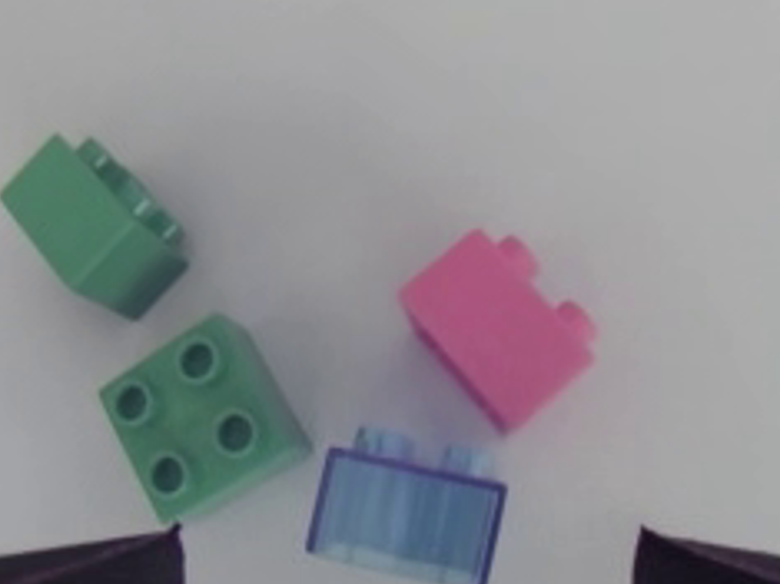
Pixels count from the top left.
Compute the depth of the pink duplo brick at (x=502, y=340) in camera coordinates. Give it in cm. 12.9 cm.
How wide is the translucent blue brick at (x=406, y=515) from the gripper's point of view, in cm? 1.9 cm.
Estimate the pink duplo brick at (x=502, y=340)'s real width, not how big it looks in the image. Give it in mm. 20 mm.
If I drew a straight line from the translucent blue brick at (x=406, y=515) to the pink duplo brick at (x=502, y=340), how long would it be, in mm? 34 mm.
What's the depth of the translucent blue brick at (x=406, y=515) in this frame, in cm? 12.5 cm.
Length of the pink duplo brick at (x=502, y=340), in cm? 3.1 cm.
